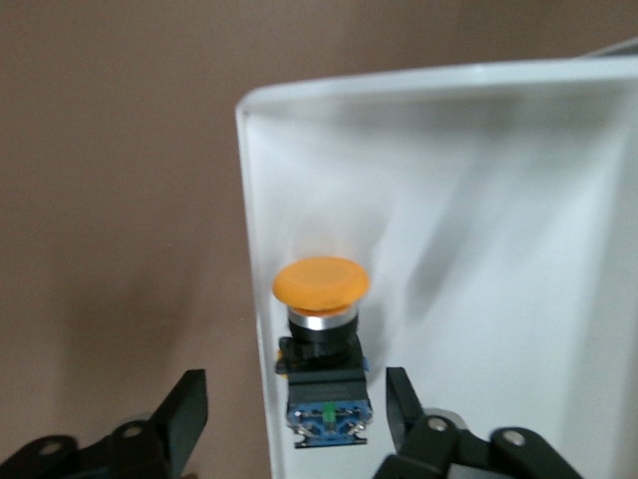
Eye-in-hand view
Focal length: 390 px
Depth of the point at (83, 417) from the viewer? 45.5 centimeters
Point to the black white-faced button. I'd need a view that shows the black white-faced button, and this one doesn't.
